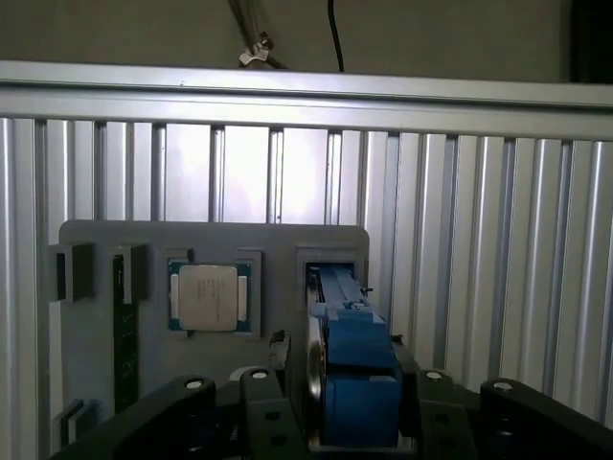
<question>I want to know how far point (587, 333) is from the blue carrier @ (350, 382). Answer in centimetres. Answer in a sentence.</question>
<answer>The distance is about 25.6 cm.</answer>
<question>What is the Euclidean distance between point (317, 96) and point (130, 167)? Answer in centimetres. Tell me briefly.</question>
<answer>Roughly 13.6 cm.</answer>
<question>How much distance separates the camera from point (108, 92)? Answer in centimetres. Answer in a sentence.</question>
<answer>I'd estimate 25.2 cm.</answer>
